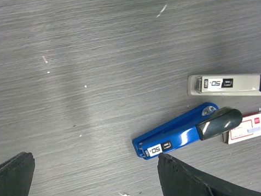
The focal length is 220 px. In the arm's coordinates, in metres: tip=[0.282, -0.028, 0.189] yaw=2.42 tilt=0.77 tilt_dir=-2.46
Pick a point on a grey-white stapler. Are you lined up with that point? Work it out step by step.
Grey-white stapler: at (227, 84)
Going straight down, the gripper lands at: (77, 127)
Gap right in the picture ≈ 0.213 m
Gap up in the picture ≈ 0.064 m
Picture right, in the arm's axes = (cos(yaw), sin(yaw)) = (cos(2.42), sin(2.42)) = (-0.751, 0.661)
Picture up, in the arm's axes = (-sin(yaw), cos(yaw)) = (-0.661, -0.751)
Move = gap right × picture right + gap up × picture up = 0.213 × (-0.751, 0.661) + 0.064 × (-0.661, -0.751) = (-0.202, 0.093) m
New position = tip + move = (0.282, -0.028) + (-0.202, 0.093) = (0.080, 0.065) m
Length of the move = √((-0.202)² + 0.093²) = 0.222 m
Lined up (within 0.02 m)? 0.222 ≥ 0.02, so no
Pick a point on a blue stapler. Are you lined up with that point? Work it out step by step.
Blue stapler: at (181, 133)
Going straight down, the gripper lands at: (77, 127)
Gap right in the picture ≈ 0.142 m
Gap up in the picture ≈ -0.006 m
Picture right, in the arm's axes = (cos(yaw), sin(yaw)) = (cos(2.42), sin(2.42)) = (-0.751, 0.661)
Picture up, in the arm's axes = (-sin(yaw), cos(yaw)) = (-0.661, -0.751)
Move = gap right × picture right + gap up × picture up = 0.142 × (-0.751, 0.661) + (-0.006) × (-0.661, -0.751) = (-0.103, 0.098) m
New position = tip + move = (0.282, -0.028) + (-0.103, 0.098) = (0.179, 0.070) m
Length of the move = √((-0.103)² + 0.098²) = 0.142 m
Lined up (within 0.02 m)? 0.142 ≥ 0.02, so no
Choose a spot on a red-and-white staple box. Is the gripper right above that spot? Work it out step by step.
Red-and-white staple box: at (249, 128)
Going straight down, the gripper lands at: (77, 127)
Gap right in the picture ≈ 0.288 m
Gap up in the picture ≈ -0.005 m
Picture right, in the arm's axes = (cos(yaw), sin(yaw)) = (cos(2.42), sin(2.42)) = (-0.751, 0.661)
Picture up, in the arm's axes = (-sin(yaw), cos(yaw)) = (-0.661, -0.751)
Move = gap right × picture right + gap up × picture up = 0.288 × (-0.751, 0.661) + (-0.005) × (-0.661, -0.751) = (-0.213, 0.194) m
New position = tip + move = (0.282, -0.028) + (-0.213, 0.194) = (0.069, 0.166) m
Length of the move = √((-0.213)² + 0.194²) = 0.288 m
Lined up (within 0.02 m)? 0.288 ≥ 0.02, so no
